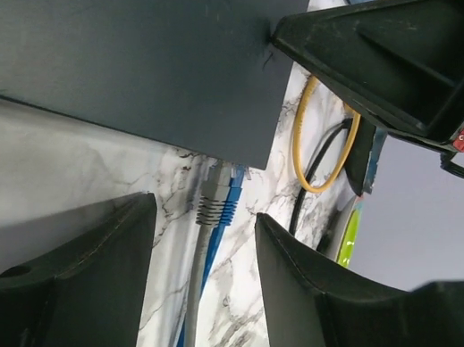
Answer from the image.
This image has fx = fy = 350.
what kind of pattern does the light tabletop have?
grey marble-like veining
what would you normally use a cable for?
it carries power or data between devices.
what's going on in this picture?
a close-up from a gripper with dark fingers shows a flat dark panel over a marbled surface, with a grey connector, a blue cable and some other cables nearby.
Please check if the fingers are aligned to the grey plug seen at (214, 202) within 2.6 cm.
yes
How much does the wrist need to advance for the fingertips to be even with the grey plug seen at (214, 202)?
2.0 cm
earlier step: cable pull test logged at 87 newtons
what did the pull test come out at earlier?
87 newtons
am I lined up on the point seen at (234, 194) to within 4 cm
yes
